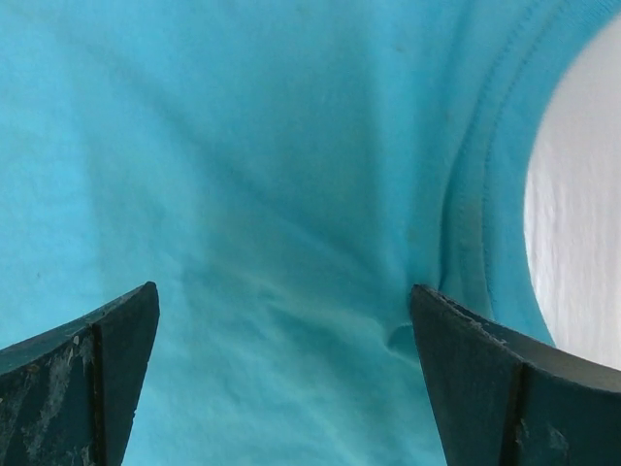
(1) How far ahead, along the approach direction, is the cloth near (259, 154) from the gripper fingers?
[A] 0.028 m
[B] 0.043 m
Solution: B
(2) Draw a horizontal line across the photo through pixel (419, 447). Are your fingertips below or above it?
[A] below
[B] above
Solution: B
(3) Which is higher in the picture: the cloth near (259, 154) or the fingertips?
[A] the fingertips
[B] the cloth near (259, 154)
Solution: B
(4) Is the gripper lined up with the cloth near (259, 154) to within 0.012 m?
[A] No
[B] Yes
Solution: A
